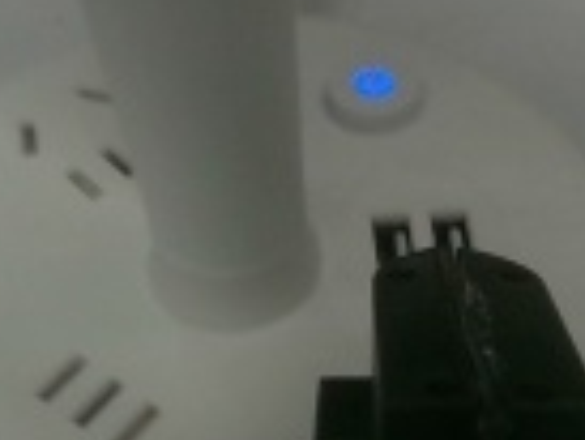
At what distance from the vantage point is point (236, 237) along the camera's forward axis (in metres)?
0.116

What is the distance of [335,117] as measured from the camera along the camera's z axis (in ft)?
0.498

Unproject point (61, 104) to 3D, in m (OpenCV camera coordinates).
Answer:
(-0.037, -0.019, 0.156)

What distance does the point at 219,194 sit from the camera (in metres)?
0.111

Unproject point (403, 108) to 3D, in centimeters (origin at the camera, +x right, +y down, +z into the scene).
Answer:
(1.8, -1.8, 15.1)

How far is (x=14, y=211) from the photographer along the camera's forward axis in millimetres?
142

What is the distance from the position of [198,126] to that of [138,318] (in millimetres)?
37

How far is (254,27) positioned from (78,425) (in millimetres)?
56

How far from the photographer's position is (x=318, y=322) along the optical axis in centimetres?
12.7

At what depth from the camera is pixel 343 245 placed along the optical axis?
0.443 feet

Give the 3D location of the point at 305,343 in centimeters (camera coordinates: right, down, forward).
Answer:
(0.2, 1.7, 12.4)

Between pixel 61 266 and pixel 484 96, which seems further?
pixel 484 96

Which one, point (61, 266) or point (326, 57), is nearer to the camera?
point (61, 266)

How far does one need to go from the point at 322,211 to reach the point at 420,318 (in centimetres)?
5.3

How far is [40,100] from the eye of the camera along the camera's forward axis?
0.157m

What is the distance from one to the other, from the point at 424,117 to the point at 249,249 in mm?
48

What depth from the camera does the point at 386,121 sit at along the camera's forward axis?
150 millimetres

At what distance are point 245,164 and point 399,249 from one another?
0.035m

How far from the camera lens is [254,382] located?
0.396ft
